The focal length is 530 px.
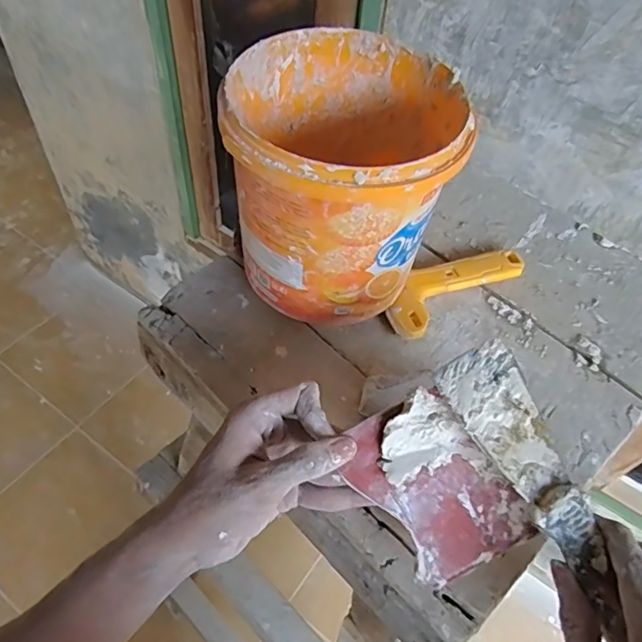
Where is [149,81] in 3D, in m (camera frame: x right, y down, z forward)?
(-0.350, -0.489, 1.081)

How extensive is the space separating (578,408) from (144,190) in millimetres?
1231

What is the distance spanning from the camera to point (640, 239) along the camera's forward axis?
0.692 metres

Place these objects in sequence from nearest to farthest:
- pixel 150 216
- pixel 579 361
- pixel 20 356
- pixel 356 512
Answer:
pixel 356 512, pixel 579 361, pixel 150 216, pixel 20 356

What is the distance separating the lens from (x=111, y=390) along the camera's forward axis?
158.1cm

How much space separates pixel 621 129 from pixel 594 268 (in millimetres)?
234

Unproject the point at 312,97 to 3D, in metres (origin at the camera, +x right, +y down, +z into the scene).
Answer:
(-0.007, -0.179, 0.426)

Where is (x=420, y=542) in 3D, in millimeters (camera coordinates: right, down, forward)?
(58, 129, 308)

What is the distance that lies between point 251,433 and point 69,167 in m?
1.504

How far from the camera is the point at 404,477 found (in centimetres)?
30.2

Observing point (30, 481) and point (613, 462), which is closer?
point (613, 462)

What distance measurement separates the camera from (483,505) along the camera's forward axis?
1.028 ft

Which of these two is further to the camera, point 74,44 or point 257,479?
point 74,44

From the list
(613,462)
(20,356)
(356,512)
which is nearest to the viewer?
(356,512)

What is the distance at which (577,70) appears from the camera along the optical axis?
61.8cm

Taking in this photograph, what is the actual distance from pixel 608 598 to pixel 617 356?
23.1 centimetres

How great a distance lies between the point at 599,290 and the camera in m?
0.488

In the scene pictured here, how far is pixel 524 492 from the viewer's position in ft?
0.956

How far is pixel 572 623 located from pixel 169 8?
3.458 ft

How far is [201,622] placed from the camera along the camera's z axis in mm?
863

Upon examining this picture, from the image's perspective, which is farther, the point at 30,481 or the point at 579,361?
the point at 30,481

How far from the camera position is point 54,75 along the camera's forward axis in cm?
125.4

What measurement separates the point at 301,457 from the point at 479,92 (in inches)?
23.81
